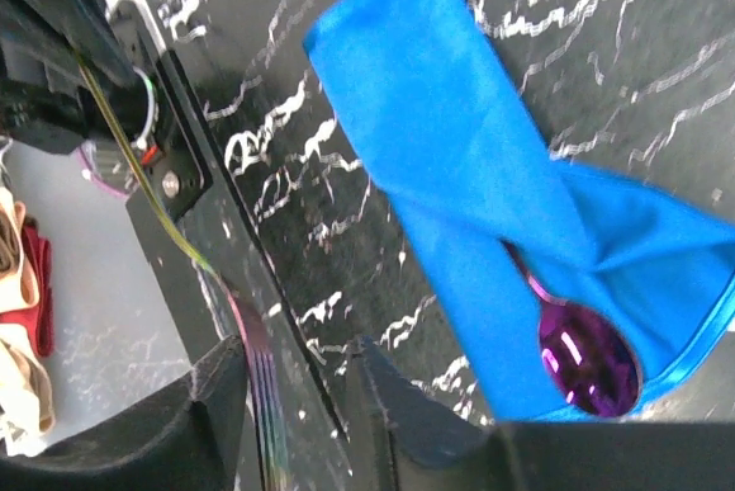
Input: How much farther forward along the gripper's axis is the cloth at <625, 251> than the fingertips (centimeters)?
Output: 7.2cm
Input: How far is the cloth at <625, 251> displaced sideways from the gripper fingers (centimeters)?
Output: Right: 13.5cm
